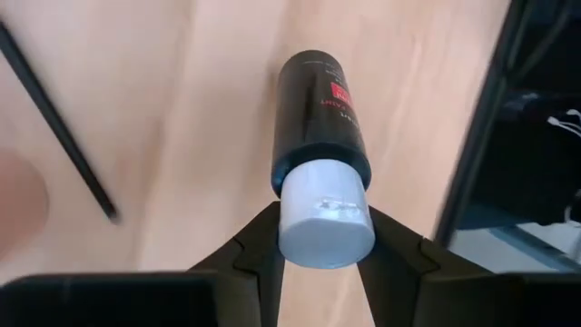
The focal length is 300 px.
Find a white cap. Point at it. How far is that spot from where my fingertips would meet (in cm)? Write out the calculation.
Where the fingertips would meet: at (320, 217), depth: about 11.0 cm
White cap: at (325, 228), depth: about 7.6 cm
Forward = object depth - fingertip depth = 7.6 - 11.0 = -3.4 cm
Right of the fingertips: about -0.2 cm
Down from the fingertips: about -0.3 cm
Total distance = sqrt(forward^2 + right^2 + down^2) = sqrt((-3.4)^2 + (-0.2)^2 + (-0.3)^2) = 3.4 cm
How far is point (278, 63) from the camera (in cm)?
17.1
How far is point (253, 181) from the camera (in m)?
0.180
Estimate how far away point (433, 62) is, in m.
0.200
